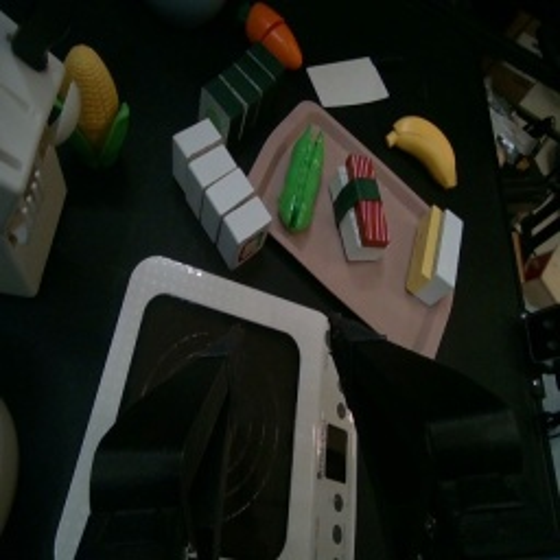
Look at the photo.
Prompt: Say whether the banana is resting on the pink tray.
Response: No, it's beside the tray

Prompt: How much more remote from the camera is the point at x=77, y=353 than the point at x=42, y=515? Say it as you would aloud.
Response: Twenty-eight millimetres.

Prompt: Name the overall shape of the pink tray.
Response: Rectangular with rounded corners

Prompt: Looking at this photo, is the banana near x=423, y=147 or the green vegetable near x=305, y=180 farther from where the picture was taken?
Response: The banana.

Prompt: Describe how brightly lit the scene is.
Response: Dim, with dark shadows

